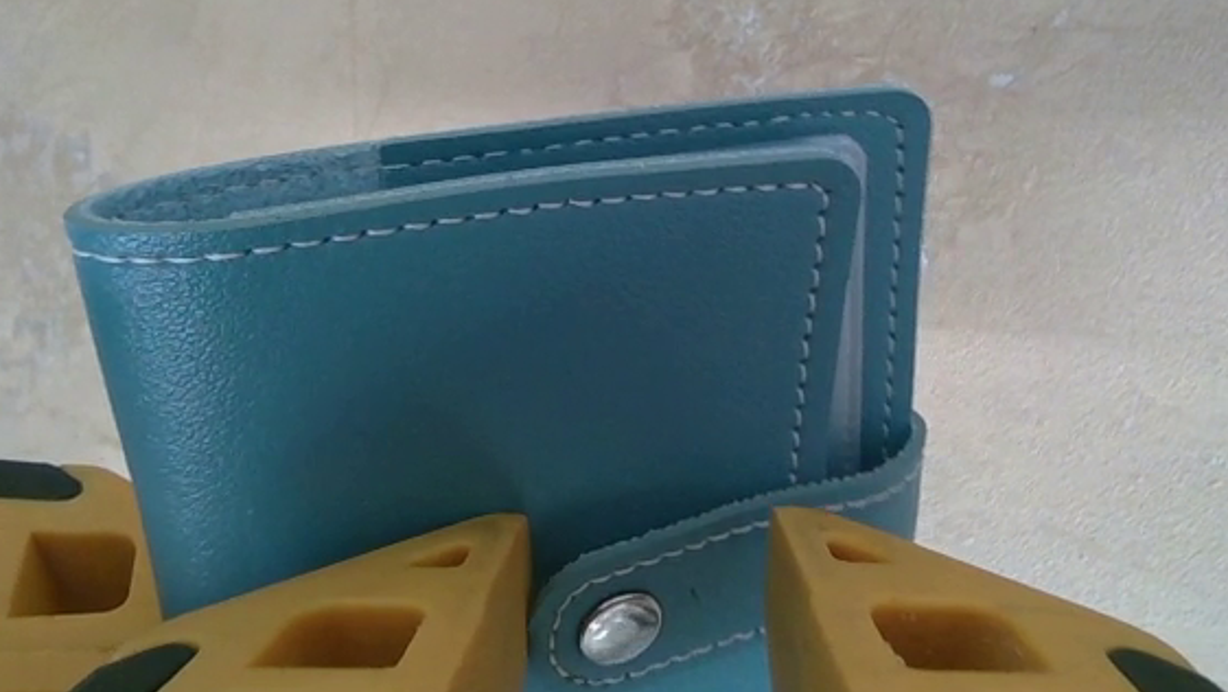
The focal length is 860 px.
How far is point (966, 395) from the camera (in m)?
0.211
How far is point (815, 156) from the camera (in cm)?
8.6
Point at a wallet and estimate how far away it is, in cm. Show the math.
Pixel: (629, 331)
Edge pixels: (138, 498), (918, 418)
Span in the image = sqrt((918 - 138)^2 + (498 - 418)^2) = 784 px
Real span ≈ 8.4 cm
Depth = focal length * real span / span in the image = 860 * 8.4 / 784 = 9.2 cm
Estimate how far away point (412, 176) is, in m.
0.085
